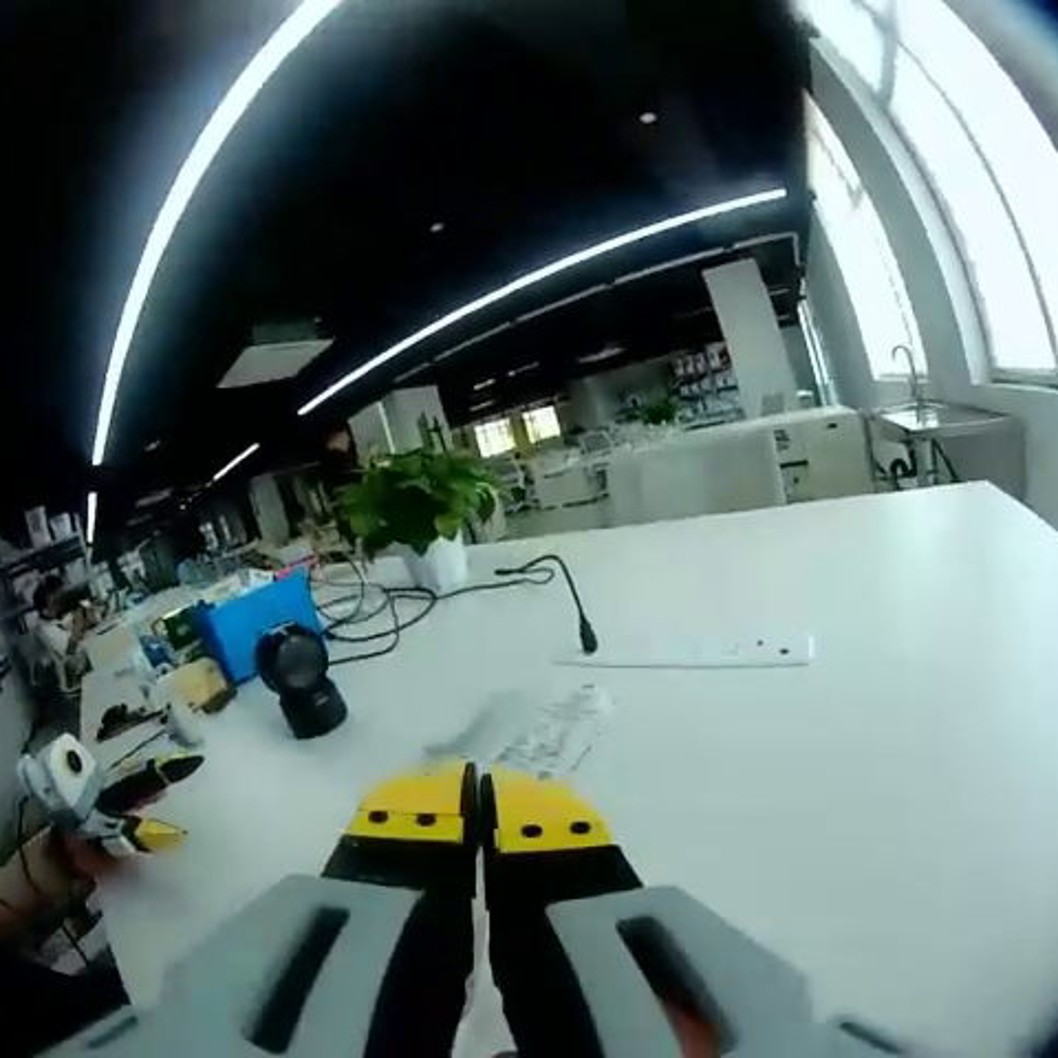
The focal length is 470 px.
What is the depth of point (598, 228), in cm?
317.0
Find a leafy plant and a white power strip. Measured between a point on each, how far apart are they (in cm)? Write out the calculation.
Leafy plant: at (413, 497), depth ≈ 93.3 cm
White power strip: at (721, 651), depth ≈ 44.3 cm
Gap in the image plane ≈ 45.8 cm
Depth gap = 93.3 − 44.3 = 49.0 cm
Distance = √(gap in the image plane² + depth gap²) = √(45.8² + 49.0²) = 67.1 cm
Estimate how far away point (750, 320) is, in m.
4.067
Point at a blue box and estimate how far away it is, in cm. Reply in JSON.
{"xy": [232, 627], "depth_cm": 72.7}
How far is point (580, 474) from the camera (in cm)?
417.9
